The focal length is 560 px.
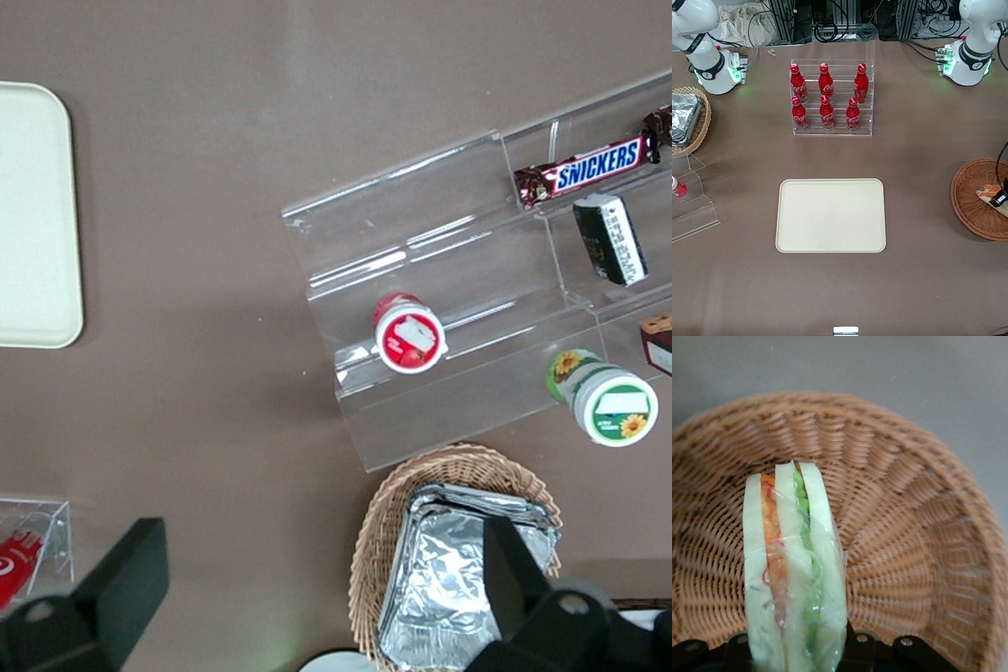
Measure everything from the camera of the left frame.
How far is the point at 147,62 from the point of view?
53.1 cm

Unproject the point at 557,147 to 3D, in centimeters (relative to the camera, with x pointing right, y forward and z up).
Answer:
(22.0, 54.0, 18.7)

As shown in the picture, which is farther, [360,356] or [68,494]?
[68,494]

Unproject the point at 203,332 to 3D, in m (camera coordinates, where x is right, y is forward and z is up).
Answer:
(-0.140, 0.599, 0.004)

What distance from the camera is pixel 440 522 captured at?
560 millimetres

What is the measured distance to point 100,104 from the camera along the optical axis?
21.39 inches

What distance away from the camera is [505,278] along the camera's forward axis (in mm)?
576

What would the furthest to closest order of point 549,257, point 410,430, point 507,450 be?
point 507,450
point 549,257
point 410,430

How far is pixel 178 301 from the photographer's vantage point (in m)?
0.591

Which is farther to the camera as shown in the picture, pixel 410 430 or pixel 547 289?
pixel 547 289

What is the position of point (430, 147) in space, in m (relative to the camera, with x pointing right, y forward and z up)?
(0.093, 0.542, 0.186)

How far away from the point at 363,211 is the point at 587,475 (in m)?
0.394

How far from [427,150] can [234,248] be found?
0.218 meters

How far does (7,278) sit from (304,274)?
30.1 cm

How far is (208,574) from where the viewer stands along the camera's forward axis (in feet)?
2.204

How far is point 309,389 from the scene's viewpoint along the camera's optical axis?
613 millimetres

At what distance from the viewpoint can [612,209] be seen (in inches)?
16.54

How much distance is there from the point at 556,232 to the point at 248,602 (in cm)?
55.3

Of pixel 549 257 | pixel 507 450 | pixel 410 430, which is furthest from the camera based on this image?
pixel 507 450

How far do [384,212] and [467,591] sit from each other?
0.394 m

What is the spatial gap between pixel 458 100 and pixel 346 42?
119 millimetres

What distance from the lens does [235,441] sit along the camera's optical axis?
629mm

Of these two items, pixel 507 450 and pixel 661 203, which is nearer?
pixel 661 203
